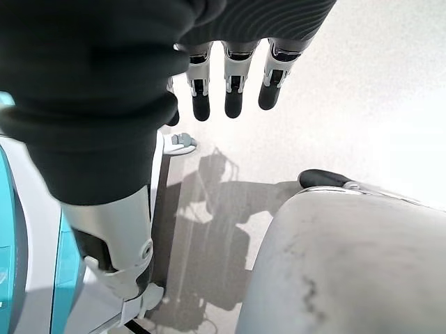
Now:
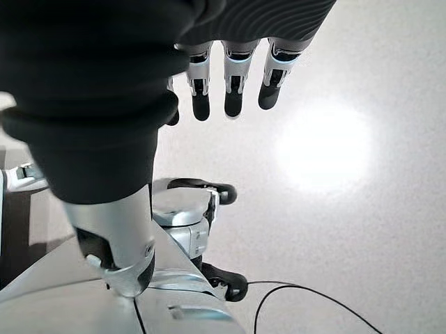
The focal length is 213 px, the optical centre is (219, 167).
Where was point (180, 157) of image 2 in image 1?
[316, 146]
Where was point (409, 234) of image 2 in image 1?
out of view
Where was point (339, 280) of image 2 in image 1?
out of view
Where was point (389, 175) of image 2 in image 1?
out of view
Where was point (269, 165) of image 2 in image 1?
[432, 177]
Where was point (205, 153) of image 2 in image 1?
[347, 146]
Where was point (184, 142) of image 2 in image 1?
[323, 131]
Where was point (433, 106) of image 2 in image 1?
out of view
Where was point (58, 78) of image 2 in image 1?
on the gripper
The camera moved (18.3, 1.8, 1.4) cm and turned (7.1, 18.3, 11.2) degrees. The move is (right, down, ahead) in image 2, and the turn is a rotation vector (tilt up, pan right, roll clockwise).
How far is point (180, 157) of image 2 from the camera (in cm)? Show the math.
Same point in image 1: (316, 146)
Lens distortion: small
Corrected for the turn = (316, 146) rotated by (-7.1, -18.3, -11.2) degrees = (239, 163)
Shift in x = 239 - 180 = 59 px
Pixels from centre = 239 - 219 = 20 px
Depth = (focal length × move right - pixels from centre × move ahead) / shift = (213 × 18.3 - 20 × 1.4) / 59 = (3897.9 - 28) / 59 = 3869.9 / 59 = 65.6 cm
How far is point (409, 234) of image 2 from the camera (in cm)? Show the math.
Same point in image 1: out of view, so can't triangulate
Depth by eye ≈ 56.4 cm
